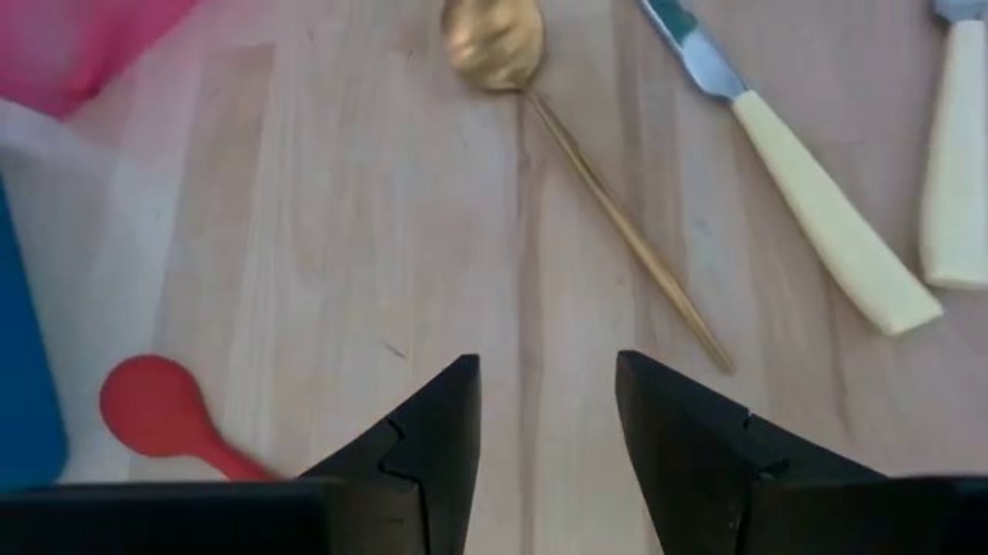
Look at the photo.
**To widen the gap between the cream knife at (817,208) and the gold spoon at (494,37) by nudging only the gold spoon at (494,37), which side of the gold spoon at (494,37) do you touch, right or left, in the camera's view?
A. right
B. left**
A

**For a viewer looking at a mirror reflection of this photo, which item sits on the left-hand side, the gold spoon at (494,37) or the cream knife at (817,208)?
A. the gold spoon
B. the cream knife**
B

